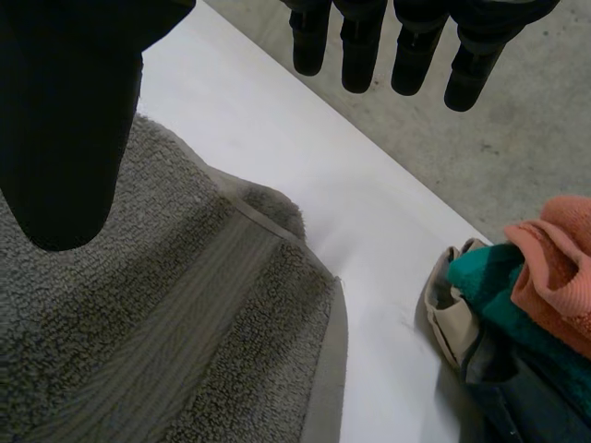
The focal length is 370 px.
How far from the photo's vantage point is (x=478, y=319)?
26.3 cm

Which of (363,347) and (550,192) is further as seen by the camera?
(550,192)

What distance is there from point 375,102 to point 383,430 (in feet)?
1.703

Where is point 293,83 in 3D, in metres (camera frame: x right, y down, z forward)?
(0.002, -0.222, 0.598)

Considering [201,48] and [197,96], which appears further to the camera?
[201,48]

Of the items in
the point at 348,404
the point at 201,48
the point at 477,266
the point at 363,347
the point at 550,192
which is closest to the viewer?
the point at 348,404

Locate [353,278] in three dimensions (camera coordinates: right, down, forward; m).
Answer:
(0.048, 0.047, 0.289)

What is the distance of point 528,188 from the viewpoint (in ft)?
1.841

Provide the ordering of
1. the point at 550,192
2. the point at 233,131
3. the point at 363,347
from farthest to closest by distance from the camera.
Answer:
1. the point at 550,192
2. the point at 233,131
3. the point at 363,347

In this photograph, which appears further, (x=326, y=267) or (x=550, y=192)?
(x=550, y=192)

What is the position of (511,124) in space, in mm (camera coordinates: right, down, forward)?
(328, -142, 541)

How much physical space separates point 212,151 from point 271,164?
6.4 centimetres

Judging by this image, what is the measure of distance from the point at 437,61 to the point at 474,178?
0.194 metres

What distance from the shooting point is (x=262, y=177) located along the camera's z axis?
0.319 m

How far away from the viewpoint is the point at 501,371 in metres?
0.233

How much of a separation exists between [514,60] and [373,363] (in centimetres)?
49.8

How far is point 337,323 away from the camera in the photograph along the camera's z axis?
0.236m

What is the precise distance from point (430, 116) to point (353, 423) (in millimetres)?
508

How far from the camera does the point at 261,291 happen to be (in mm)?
211

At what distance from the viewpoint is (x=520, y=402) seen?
0.197m

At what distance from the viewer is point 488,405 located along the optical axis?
0.204 m

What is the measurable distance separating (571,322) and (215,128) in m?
0.294

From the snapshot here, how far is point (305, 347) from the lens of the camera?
0.675ft
